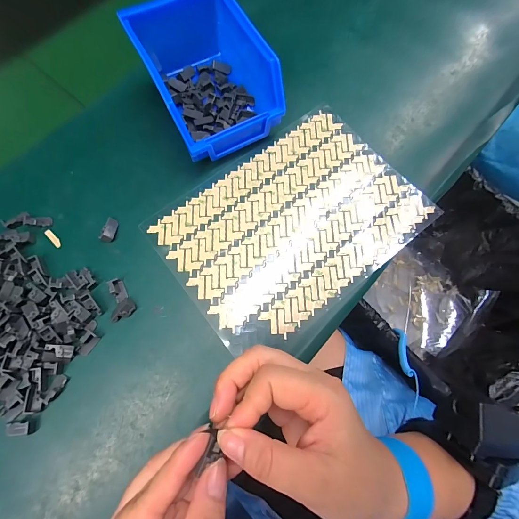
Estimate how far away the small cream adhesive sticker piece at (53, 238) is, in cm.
28.7
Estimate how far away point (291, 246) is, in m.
0.289
